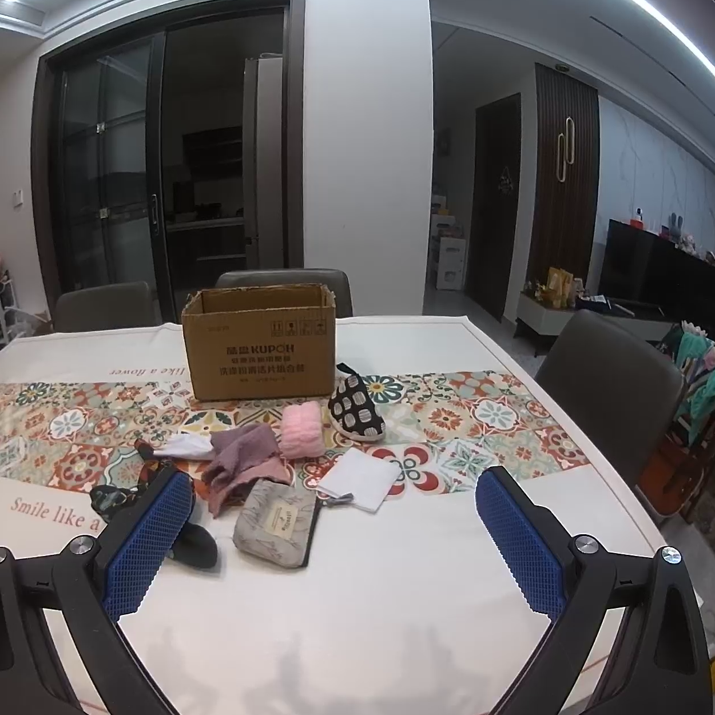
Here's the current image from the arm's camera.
(1) Compute the depth of the white tablecloth at (328,631) in camera coordinates. Reply in plain English.
Solution: 24.8 centimetres from the camera.
(2) Would you say the white folded cloth at (360,480) is wider than 20 centimetres? Yes or no?
Solution: no
(3) depth check: the open cardboard box at (261,348) vs the white sock at (185,447), which is farther
Reply in plain English.
Solution: It would be the open cardboard box.
(4) For the log: distance between the white sock at (185,447) and the open cardboard box at (261,348)? Reply in plain English.
Solution: It comes to 18.4 centimetres.
(5) Q: distance between the pink fluffy roll at (301,437) and the white folded cloth at (360,480)? Reply in plain English.
Solution: approx 8.9 centimetres
(6) what is distance of the black spotted pouch at (355,411) to the camera
Reply in plain English.
Solution: Around 47.6 centimetres.
(7) Quick one: depth of the mauve cloth at (242,460)? Reply in plain English.
Solution: It's roughly 40.8 centimetres from the lens.
